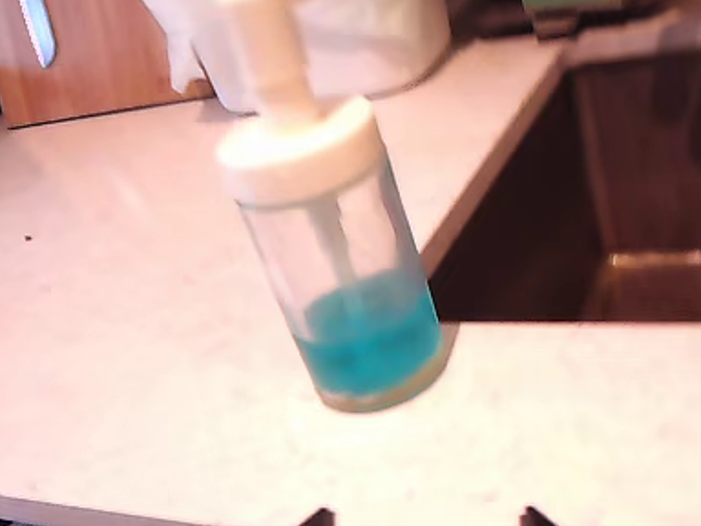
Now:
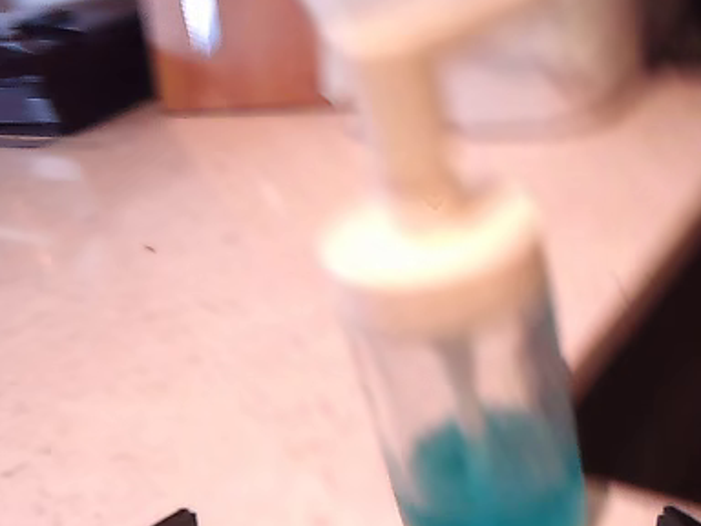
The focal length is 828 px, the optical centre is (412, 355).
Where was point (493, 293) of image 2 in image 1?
[347, 157]
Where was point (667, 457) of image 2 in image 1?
hidden
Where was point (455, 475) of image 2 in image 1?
[341, 306]
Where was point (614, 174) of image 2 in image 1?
[434, 116]
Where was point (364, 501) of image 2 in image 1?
[272, 372]
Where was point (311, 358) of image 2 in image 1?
[205, 289]
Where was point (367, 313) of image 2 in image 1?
[259, 182]
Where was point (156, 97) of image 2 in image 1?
out of view
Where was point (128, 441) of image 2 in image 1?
[56, 377]
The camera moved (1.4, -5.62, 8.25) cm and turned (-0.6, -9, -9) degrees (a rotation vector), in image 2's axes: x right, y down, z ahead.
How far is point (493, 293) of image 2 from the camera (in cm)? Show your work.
In image 1: (347, 157)
Lens distortion: small
Without the rotation = (347, 157) rotated by (0.6, 9, 9) degrees = (509, 150)
Disparity in y = 150 - 293 = -143 px
Pixels from centre = 150 - 355 = -205 px
Depth = (focal length * move down - pixels from centre * move ahead) / disparity = (828 * (-5.62) - (-205) * 8.25) / (-143) = (-4653.36 - (-1691.25)) / (-143) = -2962.11 / (-143) = 20.7 cm
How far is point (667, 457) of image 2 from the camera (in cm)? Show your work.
In image 1: hidden, so can't triangulate
Depth by eye ≈ 47.8 cm
